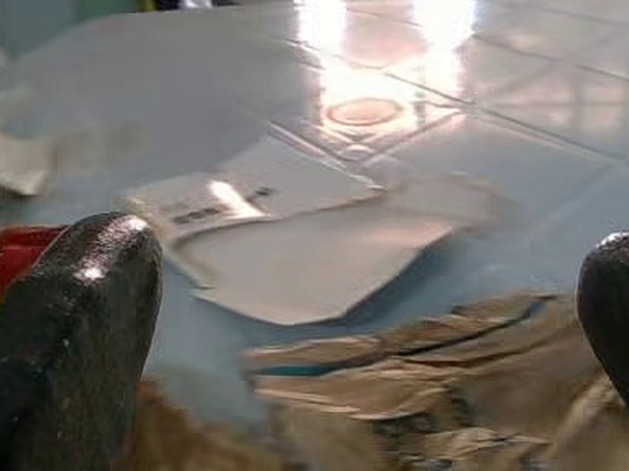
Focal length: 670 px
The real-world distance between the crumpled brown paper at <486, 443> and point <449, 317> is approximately 6 cm.
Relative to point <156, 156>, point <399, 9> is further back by 28 cm.
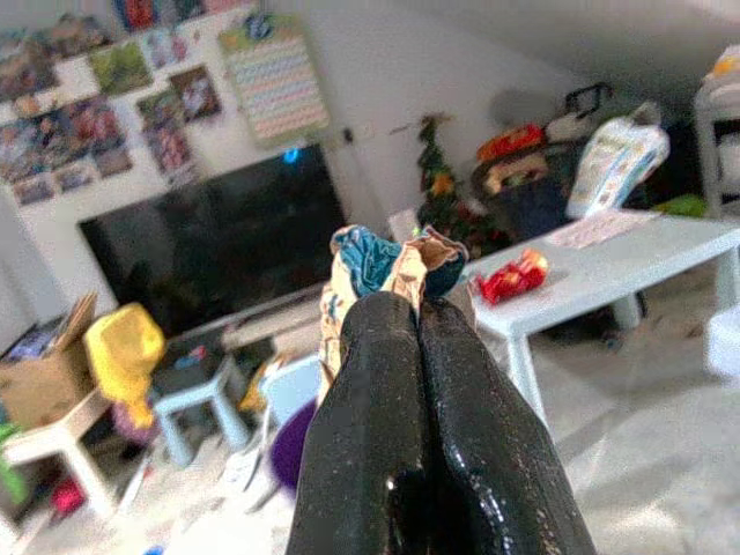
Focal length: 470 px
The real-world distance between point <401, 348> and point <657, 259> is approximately 134 cm.
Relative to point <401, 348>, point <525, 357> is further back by 106 cm.
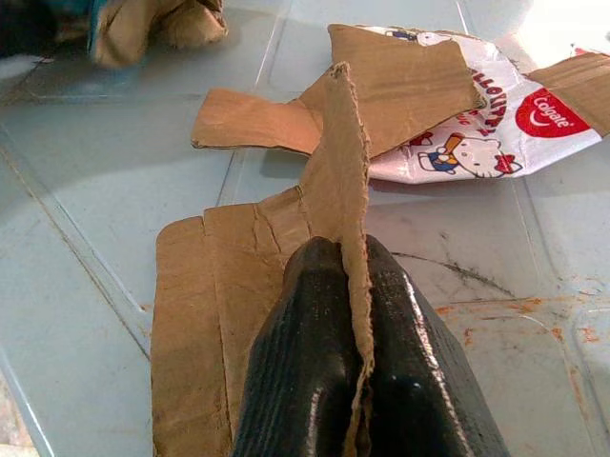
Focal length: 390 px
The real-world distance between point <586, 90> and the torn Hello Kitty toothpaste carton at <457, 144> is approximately 5 cm.
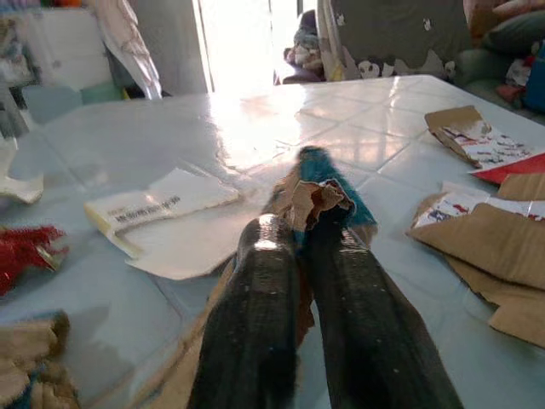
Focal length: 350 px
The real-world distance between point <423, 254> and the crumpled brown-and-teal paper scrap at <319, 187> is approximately 17 cm.
